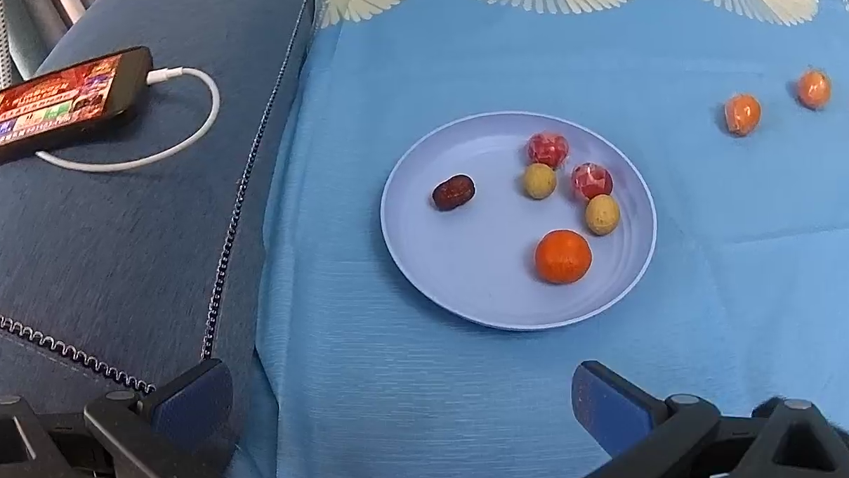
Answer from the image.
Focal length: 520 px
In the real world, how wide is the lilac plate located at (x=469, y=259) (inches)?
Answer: I'd estimate 7.8 inches.
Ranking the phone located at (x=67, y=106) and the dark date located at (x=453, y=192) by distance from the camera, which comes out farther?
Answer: It's the dark date.
